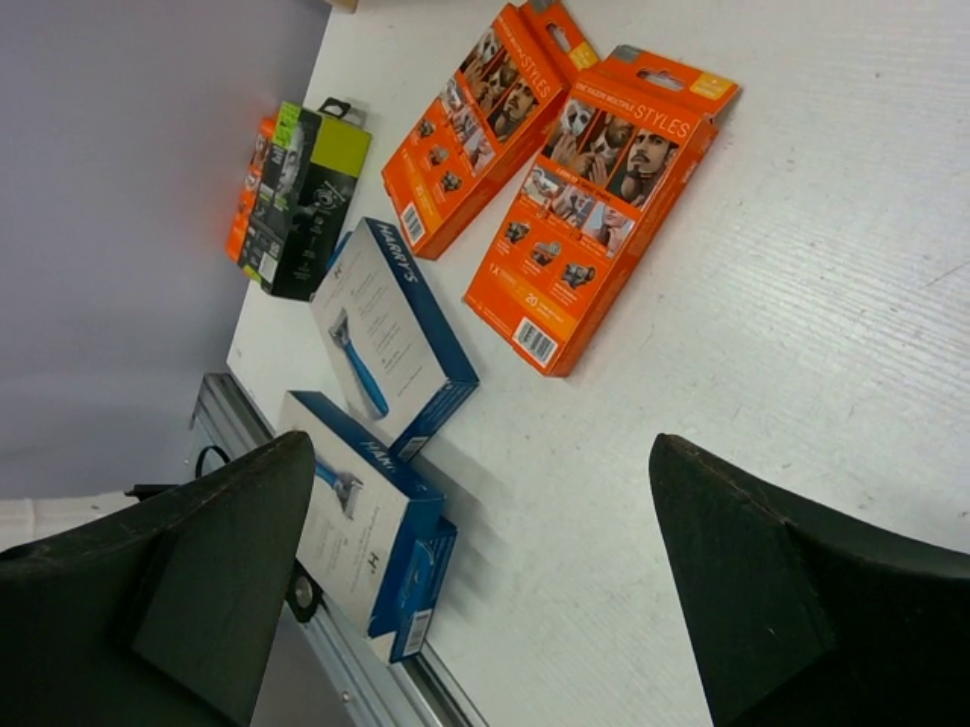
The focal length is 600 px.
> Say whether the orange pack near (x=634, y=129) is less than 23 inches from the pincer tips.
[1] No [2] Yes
[2]
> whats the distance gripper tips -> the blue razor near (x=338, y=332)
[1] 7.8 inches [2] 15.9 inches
[2]
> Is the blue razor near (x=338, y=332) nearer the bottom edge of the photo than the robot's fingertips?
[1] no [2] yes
[1]
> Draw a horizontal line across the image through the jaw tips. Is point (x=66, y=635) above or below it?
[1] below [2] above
[1]
